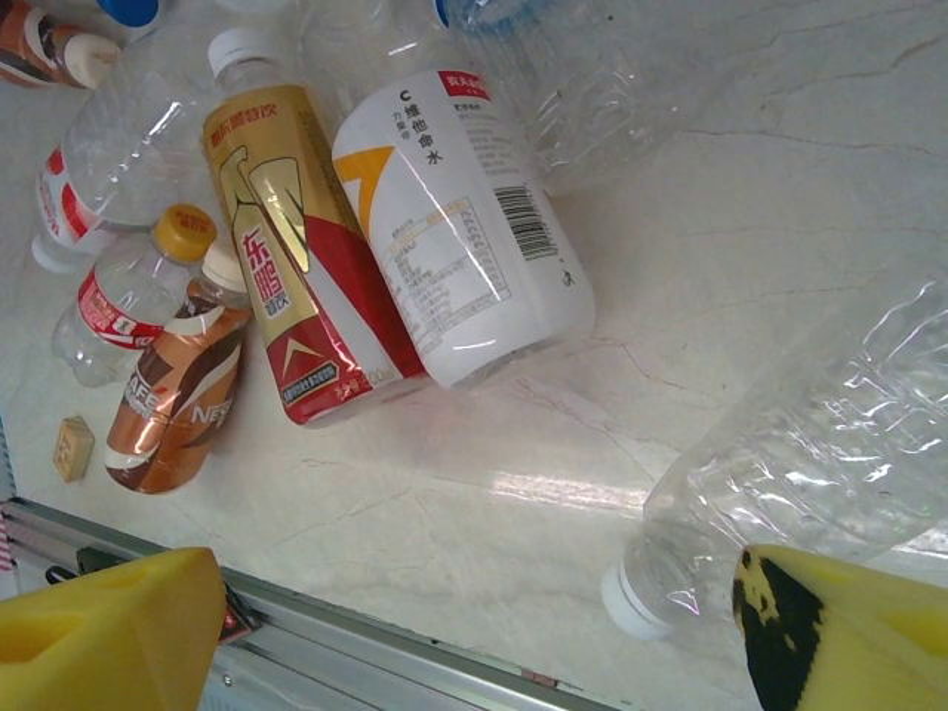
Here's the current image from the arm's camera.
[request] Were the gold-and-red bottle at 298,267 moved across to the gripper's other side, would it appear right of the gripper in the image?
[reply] yes
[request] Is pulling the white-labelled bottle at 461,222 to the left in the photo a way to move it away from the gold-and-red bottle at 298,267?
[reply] no
